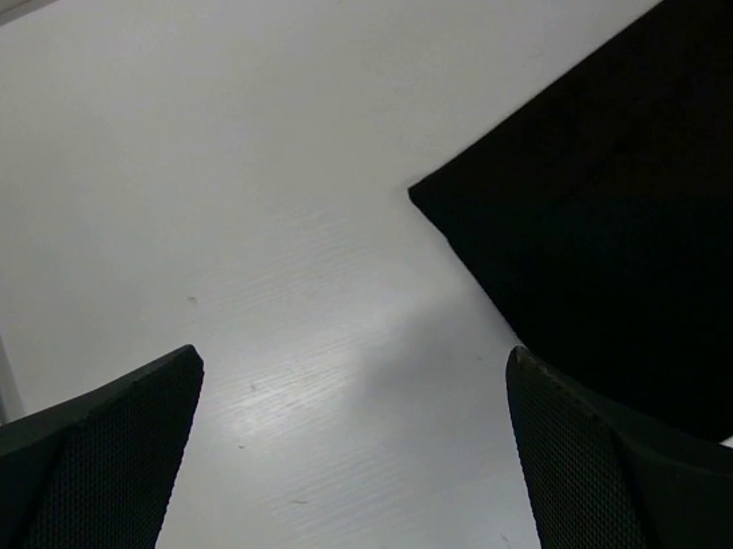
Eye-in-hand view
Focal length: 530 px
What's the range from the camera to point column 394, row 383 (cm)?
Around 37.8 centimeters
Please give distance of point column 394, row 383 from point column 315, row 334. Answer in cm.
Around 6.8 centimeters
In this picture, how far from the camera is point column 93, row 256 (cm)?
Around 41.2 centimeters
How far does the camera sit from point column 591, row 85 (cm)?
Around 39.4 centimeters
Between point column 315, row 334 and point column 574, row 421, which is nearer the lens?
Point column 574, row 421
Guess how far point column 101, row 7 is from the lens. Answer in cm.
Around 43.9 centimeters
